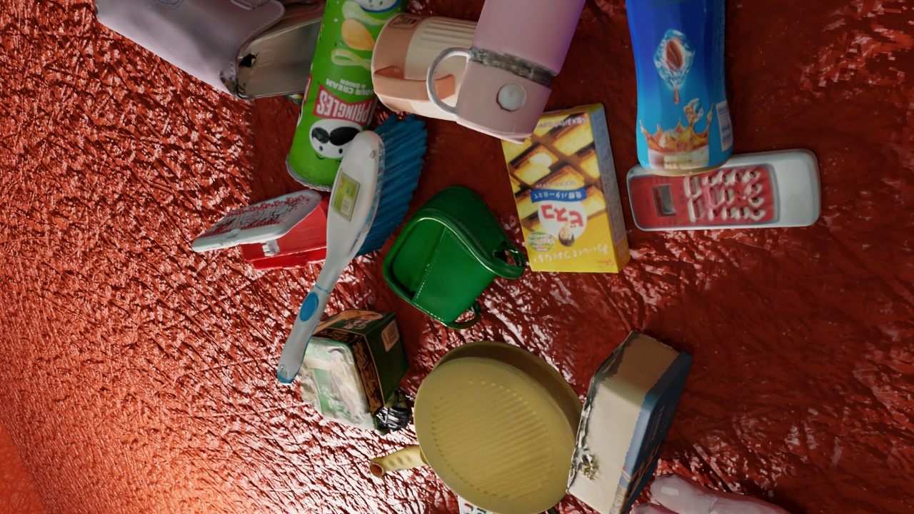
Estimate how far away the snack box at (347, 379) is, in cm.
78.1
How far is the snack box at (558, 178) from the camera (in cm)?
56.0
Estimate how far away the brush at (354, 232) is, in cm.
66.8
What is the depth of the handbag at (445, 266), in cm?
65.3
